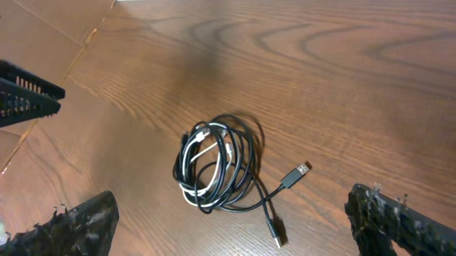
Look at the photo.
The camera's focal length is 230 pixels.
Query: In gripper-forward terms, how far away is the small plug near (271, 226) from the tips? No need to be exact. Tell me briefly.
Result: 0.14m along the approach axis.
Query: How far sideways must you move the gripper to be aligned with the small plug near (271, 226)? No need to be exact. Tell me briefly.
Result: Maybe 0.06m right.
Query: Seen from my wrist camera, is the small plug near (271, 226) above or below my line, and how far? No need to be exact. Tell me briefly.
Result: A correction of 0.17m down.
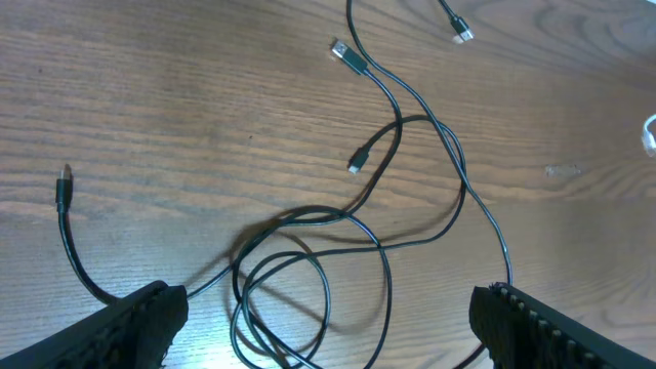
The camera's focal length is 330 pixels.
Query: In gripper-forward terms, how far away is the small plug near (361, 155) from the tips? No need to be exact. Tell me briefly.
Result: 0.26m along the approach axis.
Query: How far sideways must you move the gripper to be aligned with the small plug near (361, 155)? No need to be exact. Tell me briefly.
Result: Maybe 0.03m right.
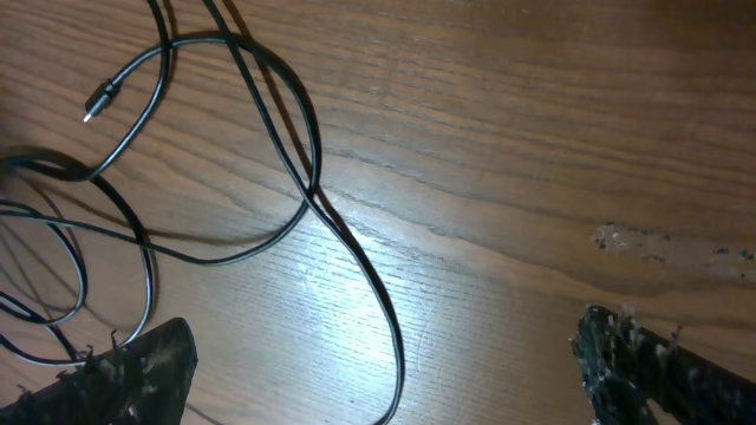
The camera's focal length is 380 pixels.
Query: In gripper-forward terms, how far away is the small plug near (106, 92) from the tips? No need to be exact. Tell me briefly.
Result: 0.18m along the approach axis.
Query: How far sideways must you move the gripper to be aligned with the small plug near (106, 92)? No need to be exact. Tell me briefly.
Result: Maybe 0.17m left.
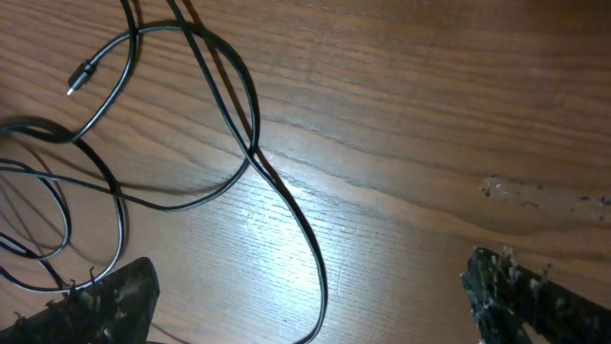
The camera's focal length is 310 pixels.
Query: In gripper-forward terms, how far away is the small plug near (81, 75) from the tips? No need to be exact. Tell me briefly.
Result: 0.18m along the approach axis.
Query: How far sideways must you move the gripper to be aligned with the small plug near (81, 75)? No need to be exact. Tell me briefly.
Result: Maybe 0.17m left.
